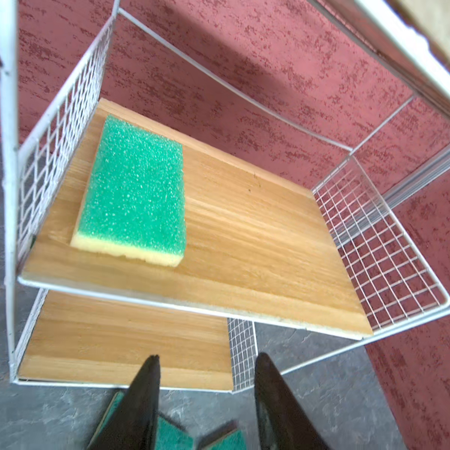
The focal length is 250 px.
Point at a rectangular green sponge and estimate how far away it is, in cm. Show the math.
Pixel: (131, 218)
Endpoints: (89, 180), (184, 207)
Span in the image = sqrt((184 - 89)^2 + (207 - 180)^2) = 99 px
True span ≈ 6.7 cm
Distance = focal length * true span / span in the image = 250 * 6.7 / 99 = 16.9 cm
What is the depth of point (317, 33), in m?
0.396
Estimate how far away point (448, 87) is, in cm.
7.3
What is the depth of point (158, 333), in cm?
38.8
